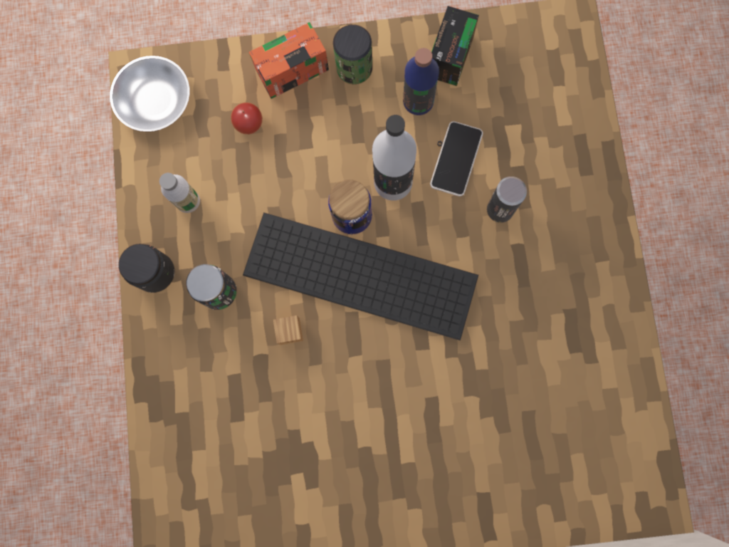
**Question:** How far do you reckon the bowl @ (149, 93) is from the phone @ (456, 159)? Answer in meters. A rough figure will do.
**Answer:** My estimate is 0.6 metres.

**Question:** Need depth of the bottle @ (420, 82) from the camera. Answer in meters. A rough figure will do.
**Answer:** It's 1.3 metres away.

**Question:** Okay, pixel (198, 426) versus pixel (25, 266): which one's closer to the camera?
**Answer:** It looks like pixel (198, 426) is nearer.

